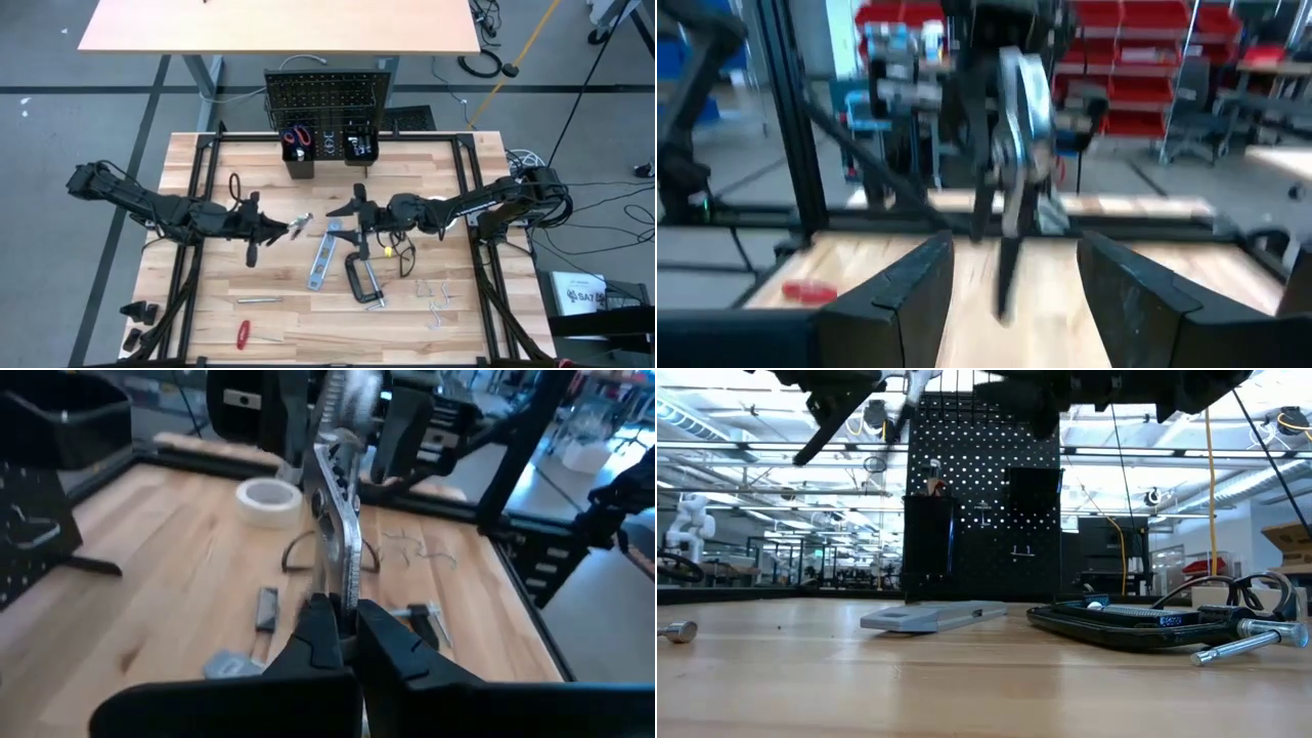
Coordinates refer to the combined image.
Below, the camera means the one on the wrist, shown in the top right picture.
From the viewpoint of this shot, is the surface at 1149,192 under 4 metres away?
yes
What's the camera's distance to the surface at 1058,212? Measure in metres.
approximately 0.575 metres
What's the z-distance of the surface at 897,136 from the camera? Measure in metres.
approximately 2.580 metres
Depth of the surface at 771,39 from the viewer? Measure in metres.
approximately 0.458 metres
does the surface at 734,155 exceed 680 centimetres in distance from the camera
no
